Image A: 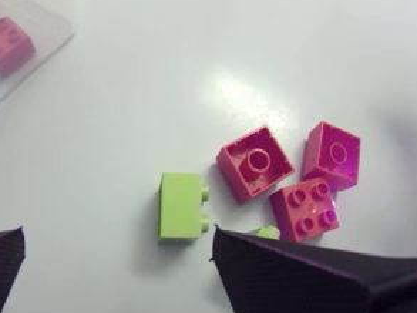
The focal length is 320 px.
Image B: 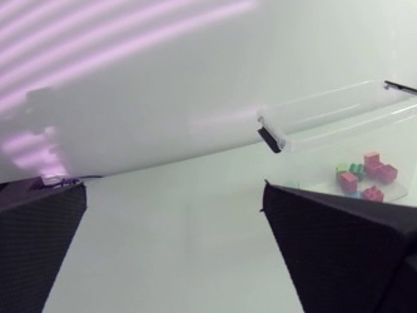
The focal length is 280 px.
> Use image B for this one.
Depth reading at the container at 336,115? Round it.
Roughly 52 cm from the viewpoint.
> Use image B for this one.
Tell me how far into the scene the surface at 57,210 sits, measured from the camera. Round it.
Roughly 8 cm.
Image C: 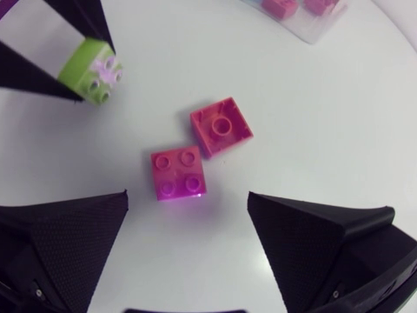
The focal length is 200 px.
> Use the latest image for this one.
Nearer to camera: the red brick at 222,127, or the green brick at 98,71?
The green brick, I think.
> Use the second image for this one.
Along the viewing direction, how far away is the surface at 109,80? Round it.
The depth is 73 cm.
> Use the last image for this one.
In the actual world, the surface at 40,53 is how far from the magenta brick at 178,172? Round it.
Looks like 23 cm.
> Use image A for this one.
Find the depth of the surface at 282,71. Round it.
Close to 23 cm.
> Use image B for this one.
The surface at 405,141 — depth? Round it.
Its depth is about 38 cm.
